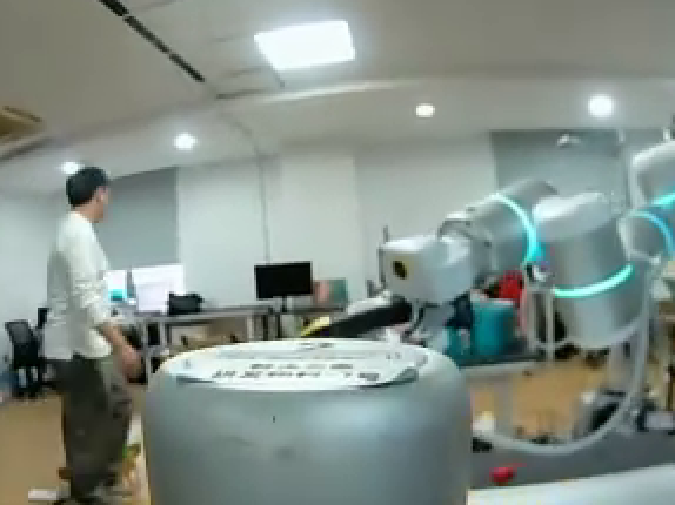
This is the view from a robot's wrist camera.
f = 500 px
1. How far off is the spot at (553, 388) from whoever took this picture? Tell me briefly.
The spot at (553, 388) lies at roughly 3.46 m from the camera.
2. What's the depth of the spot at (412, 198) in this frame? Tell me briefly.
From the lens, the spot at (412, 198) is about 5.14 m away.
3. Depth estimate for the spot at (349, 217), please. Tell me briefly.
The spot at (349, 217) lies at roughly 5.17 m from the camera.
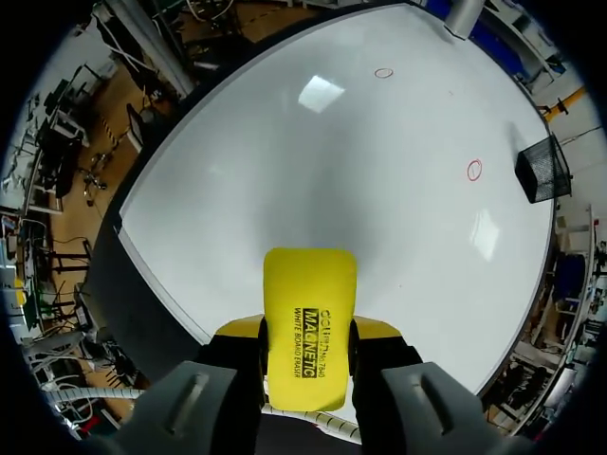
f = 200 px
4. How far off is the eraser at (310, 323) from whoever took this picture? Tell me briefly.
The eraser at (310, 323) lies at roughly 0.09 m from the camera.
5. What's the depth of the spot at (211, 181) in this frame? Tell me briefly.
From the lens, the spot at (211, 181) is about 0.18 m away.
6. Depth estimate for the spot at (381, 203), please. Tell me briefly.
The spot at (381, 203) lies at roughly 0.17 m from the camera.
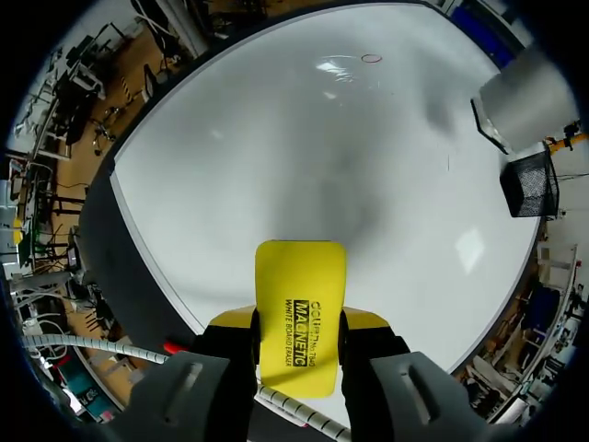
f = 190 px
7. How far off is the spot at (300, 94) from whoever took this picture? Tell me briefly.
The spot at (300, 94) lies at roughly 0.17 m from the camera.
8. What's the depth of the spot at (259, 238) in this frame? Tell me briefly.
From the lens, the spot at (259, 238) is about 0.17 m away.
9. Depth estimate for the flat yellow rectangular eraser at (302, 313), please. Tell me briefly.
The flat yellow rectangular eraser at (302, 313) lies at roughly 0.09 m from the camera.
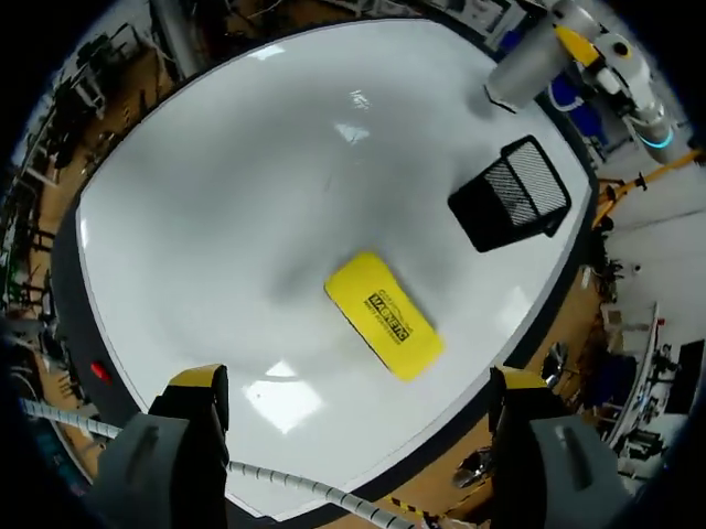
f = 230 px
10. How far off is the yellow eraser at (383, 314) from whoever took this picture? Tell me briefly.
The yellow eraser at (383, 314) lies at roughly 0.18 m from the camera.
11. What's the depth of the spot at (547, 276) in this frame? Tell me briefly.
From the lens, the spot at (547, 276) is about 0.24 m away.
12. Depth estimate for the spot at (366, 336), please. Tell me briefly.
The spot at (366, 336) lies at roughly 0.18 m from the camera.
